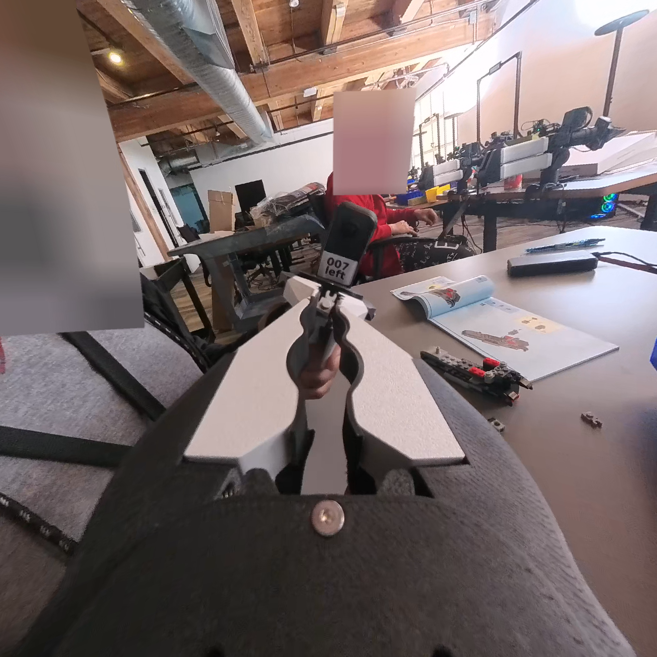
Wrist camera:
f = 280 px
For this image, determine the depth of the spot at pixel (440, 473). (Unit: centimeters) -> Approximately 6.2 cm.
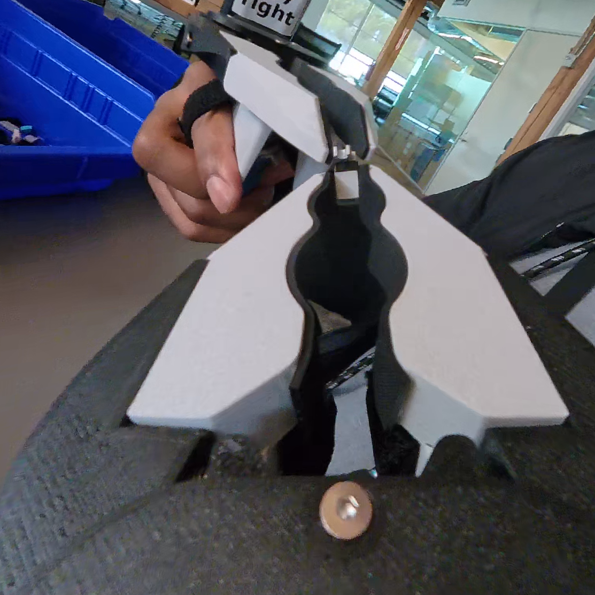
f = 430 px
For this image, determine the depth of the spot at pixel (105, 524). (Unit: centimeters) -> Approximately 5.8 cm.
